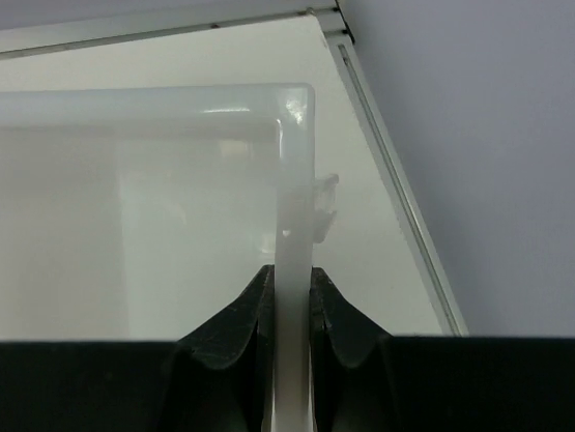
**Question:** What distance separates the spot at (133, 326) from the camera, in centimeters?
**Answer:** The spot at (133, 326) is at a depth of 20.7 centimeters.

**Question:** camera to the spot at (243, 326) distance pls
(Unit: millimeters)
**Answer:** The spot at (243, 326) appears at a camera distance of 88 millimeters.

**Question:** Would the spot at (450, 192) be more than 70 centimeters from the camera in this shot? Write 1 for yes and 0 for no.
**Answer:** 0

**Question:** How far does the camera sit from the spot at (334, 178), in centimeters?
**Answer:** Looking through the camera, the spot at (334, 178) is about 38.5 centimeters away.

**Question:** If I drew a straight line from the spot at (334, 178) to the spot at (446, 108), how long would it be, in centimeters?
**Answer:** The direct distance between the spot at (334, 178) and the spot at (446, 108) works out to 12.6 centimeters.

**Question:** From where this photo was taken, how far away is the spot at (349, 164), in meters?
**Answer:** In this image, the depth of the spot at (349, 164) is roughly 0.408 meters.

